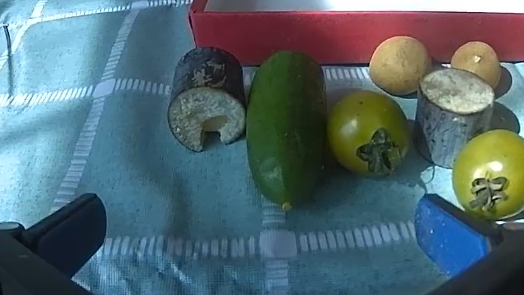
The distance between the lens and the green cucumber at [287, 108] is 0.181 m.
The green cucumber at [287, 108] is roughly 0.031 m across.
